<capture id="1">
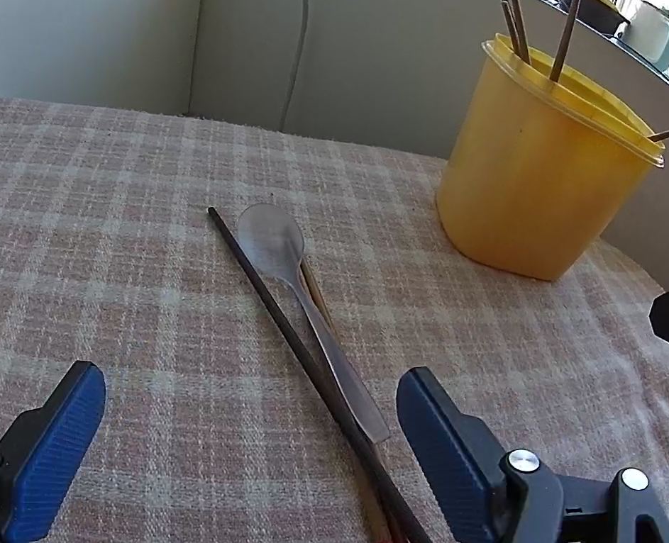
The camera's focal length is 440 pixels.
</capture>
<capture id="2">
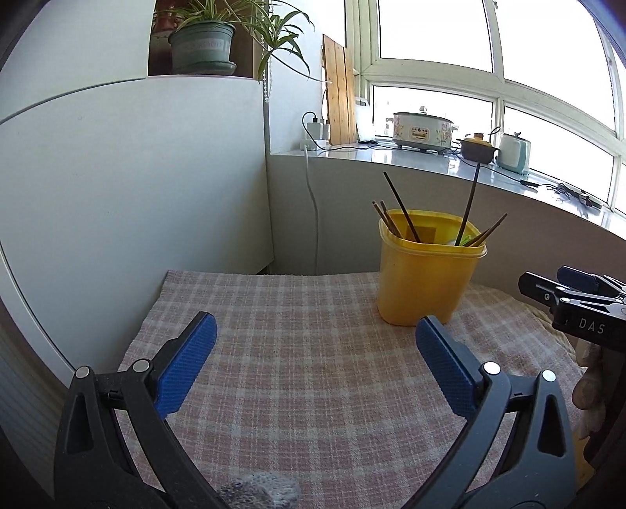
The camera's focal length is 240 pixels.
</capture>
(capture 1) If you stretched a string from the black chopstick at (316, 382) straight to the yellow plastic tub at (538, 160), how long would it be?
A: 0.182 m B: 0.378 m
A
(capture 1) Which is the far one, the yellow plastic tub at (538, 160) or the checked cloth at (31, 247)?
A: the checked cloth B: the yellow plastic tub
B
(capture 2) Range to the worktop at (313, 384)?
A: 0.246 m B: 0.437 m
A
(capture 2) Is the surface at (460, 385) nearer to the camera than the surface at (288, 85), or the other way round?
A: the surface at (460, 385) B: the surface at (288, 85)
A
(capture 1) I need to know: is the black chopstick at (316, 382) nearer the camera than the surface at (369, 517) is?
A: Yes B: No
B
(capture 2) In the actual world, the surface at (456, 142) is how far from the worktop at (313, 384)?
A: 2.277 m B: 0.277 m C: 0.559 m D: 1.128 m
D
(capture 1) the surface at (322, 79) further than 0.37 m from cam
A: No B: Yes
B
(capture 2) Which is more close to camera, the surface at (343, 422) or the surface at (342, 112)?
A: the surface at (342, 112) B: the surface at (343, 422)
B
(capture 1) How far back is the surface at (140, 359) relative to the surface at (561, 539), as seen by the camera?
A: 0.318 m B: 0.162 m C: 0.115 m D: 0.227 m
C
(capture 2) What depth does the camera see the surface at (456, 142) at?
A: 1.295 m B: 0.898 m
B
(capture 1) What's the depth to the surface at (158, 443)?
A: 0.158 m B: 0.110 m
A
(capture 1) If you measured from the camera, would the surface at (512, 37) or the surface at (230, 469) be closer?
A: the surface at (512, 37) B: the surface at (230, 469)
B
